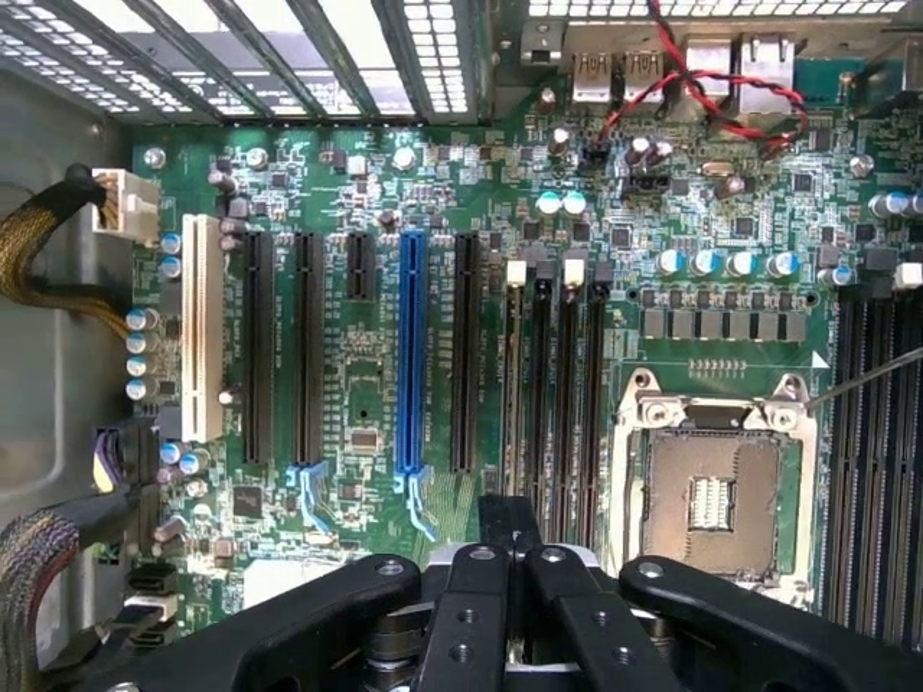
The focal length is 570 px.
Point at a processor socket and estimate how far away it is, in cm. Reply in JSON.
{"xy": [716, 498], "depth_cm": 21.7}
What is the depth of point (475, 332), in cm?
21.5
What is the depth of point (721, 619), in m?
0.090
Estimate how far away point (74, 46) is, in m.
0.161
